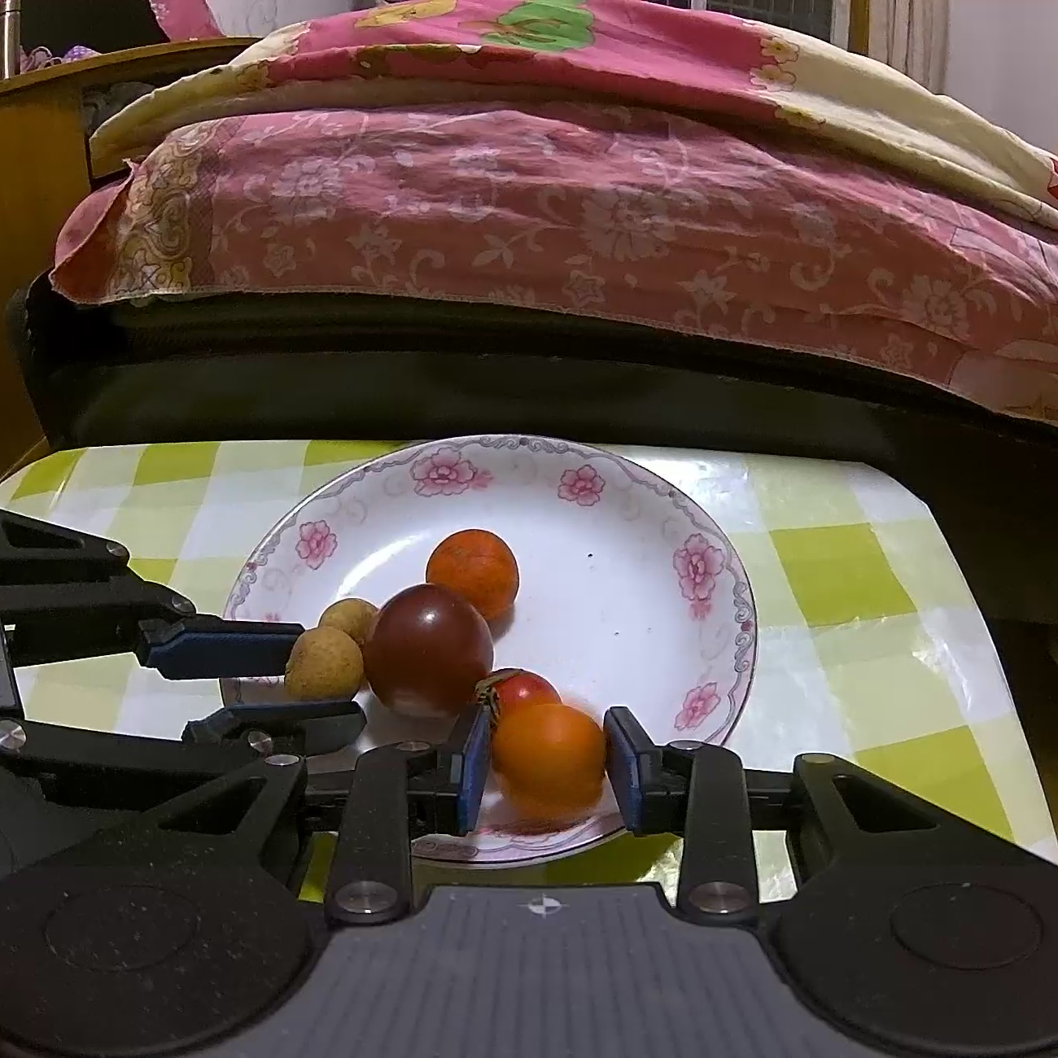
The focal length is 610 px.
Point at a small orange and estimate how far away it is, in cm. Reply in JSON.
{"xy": [473, 563], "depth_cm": 20.4}
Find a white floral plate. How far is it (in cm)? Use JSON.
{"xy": [636, 608], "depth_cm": 22.0}
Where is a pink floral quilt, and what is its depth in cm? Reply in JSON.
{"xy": [658, 218], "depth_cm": 23.2}
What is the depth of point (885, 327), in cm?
24.4
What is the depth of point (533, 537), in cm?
24.6
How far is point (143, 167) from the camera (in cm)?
24.9
